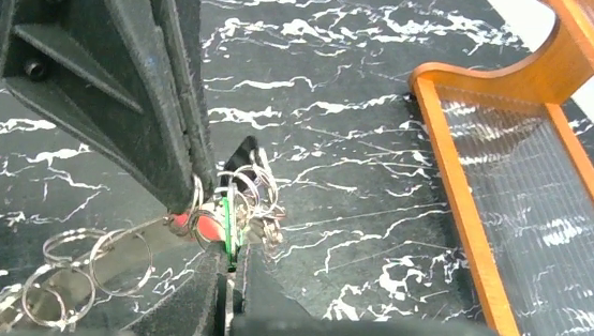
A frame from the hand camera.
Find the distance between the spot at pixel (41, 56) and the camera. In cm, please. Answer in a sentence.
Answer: The camera is 15.6 centimeters from the spot at pixel (41, 56).
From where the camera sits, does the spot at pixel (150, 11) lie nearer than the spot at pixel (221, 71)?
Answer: Yes
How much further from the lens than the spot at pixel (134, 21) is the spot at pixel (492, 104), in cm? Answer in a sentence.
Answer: The spot at pixel (492, 104) is 41.7 centimeters farther back.
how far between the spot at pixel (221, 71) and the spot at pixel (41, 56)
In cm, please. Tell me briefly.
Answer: ~31.2 centimeters
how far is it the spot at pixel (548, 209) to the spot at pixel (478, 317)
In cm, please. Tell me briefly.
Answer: Somewhere around 16.1 centimeters.
